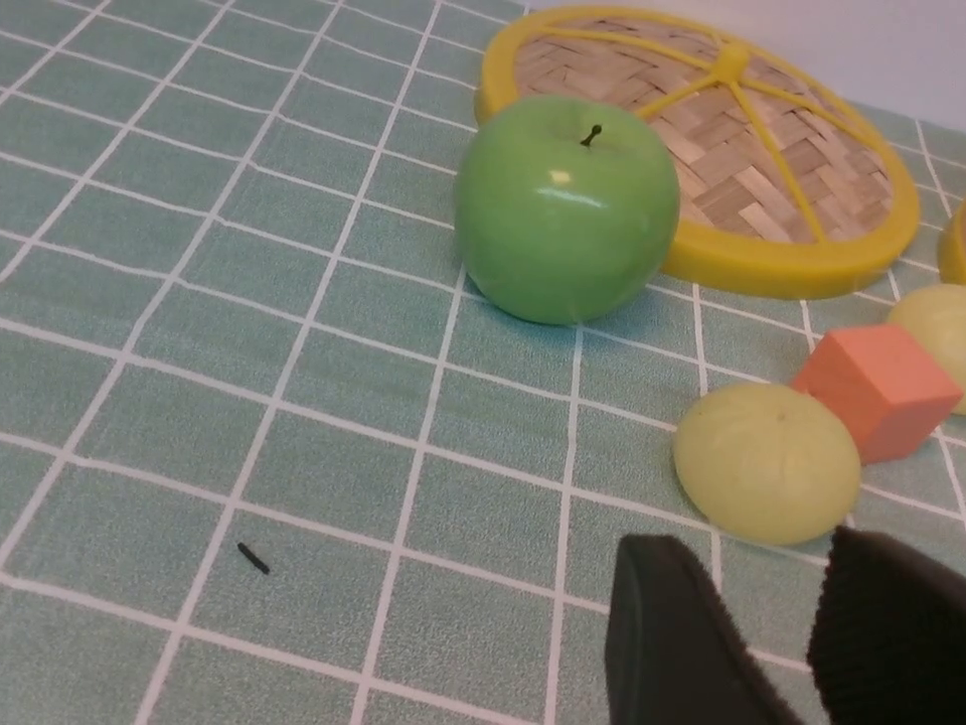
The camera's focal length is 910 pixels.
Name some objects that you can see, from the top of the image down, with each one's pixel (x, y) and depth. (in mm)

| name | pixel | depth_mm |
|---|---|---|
| yellow woven basket lid | [788, 191] | 393 |
| green apple | [567, 207] | 290 |
| red block | [890, 394] | 299 |
| yellow potato | [764, 463] | 270 |

